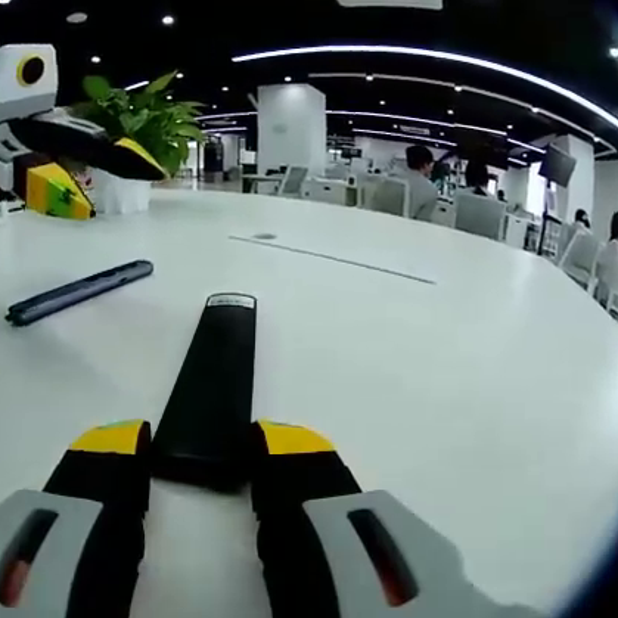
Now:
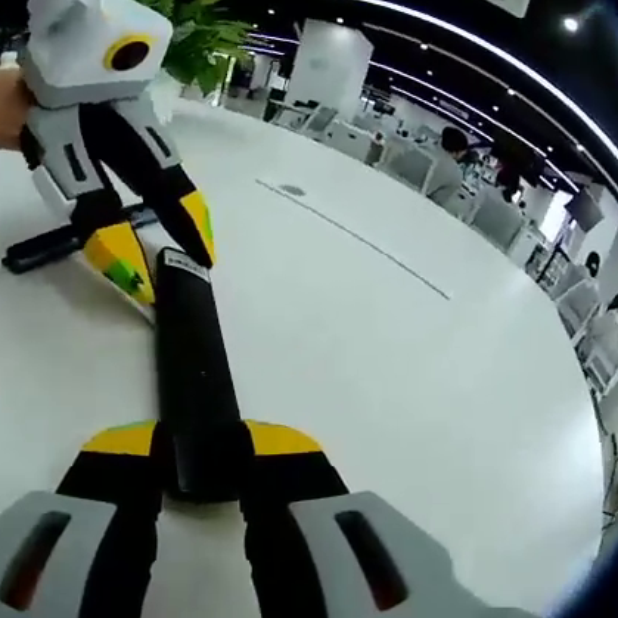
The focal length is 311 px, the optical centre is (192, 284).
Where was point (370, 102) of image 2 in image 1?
[338, 152]
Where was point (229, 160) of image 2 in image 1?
[203, 227]
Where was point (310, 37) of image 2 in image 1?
[266, 104]
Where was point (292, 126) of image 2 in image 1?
[270, 194]
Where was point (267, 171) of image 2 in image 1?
[239, 228]
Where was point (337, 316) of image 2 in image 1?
[316, 316]
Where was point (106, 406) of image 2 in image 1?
[97, 409]
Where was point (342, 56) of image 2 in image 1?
[300, 114]
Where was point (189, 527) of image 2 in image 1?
[182, 505]
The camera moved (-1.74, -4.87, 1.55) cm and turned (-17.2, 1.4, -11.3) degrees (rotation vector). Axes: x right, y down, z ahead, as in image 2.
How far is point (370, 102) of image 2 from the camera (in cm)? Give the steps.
In image 1: (338, 152)
Lens distortion: too large to triangulate
Depth by eye: about 426.0 cm
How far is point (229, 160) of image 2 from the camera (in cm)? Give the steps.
In image 1: (203, 227)
Lens distortion: too large to triangulate
Depth by eye: about 46.9 cm
